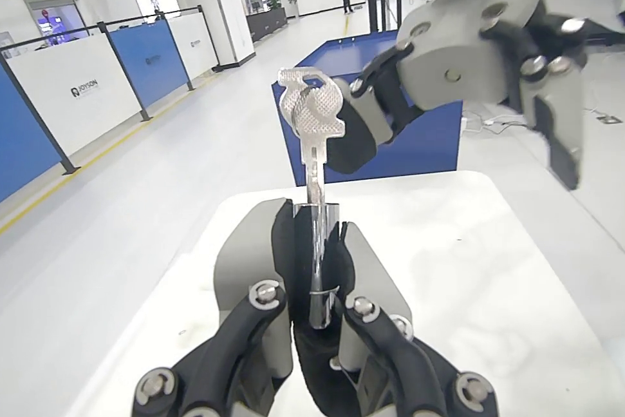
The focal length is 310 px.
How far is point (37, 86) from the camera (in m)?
2.623
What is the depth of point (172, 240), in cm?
171.2
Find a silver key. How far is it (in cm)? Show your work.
Pixel: (308, 108)
Opposite edges: (308, 67), (318, 204)
Apparent size = sqrt((318 - 308)**2 + (204 - 67)**2) = 137 px
Actual size ~ 5.0 cm
Distance from the camera = focal length * actual size / apparent size = 310 * 5.0 / 137 = 11.3 cm
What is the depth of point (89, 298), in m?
1.445
